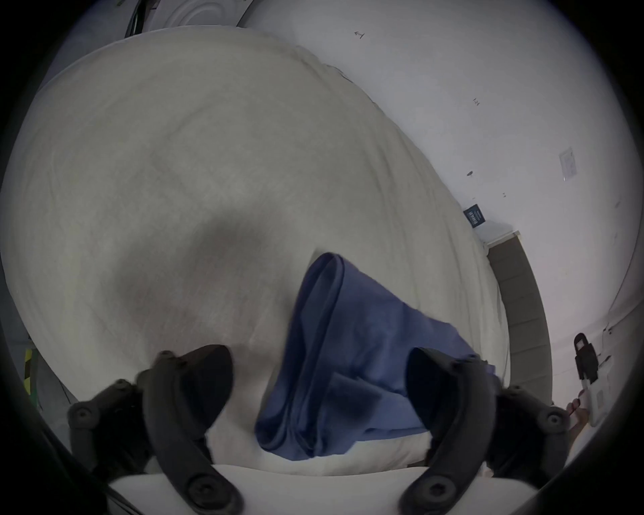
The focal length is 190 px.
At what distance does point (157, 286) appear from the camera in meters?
0.086

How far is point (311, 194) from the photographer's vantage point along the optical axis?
0.608ft

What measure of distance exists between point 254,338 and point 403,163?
49.8cm

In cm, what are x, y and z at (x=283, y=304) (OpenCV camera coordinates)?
(-2.8, 3.3, 13.2)

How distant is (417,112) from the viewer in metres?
0.724

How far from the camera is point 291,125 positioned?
211mm

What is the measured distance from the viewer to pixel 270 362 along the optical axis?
0.111 metres

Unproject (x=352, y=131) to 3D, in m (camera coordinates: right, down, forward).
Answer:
(0.057, -0.239, 0.306)

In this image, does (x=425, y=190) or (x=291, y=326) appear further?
(x=425, y=190)

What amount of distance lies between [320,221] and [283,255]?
0.182 ft

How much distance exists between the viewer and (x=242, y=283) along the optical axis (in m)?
0.120

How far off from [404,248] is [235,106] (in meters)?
0.293

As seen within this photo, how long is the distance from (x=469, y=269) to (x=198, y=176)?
0.704m

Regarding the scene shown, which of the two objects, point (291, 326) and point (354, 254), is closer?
point (291, 326)

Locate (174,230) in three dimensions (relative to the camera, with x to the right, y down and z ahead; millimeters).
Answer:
(-98, -19, 102)

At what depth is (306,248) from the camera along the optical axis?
0.524 feet

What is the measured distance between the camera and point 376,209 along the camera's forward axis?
0.244 meters

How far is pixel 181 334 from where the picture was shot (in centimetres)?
8.7

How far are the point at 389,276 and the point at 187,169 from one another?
0.229 meters

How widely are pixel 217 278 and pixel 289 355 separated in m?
0.071

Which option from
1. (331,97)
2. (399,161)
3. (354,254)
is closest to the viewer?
(354,254)

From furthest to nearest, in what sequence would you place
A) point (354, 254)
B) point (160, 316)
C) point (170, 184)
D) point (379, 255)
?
1. point (379, 255)
2. point (354, 254)
3. point (170, 184)
4. point (160, 316)

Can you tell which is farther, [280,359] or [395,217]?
[395,217]
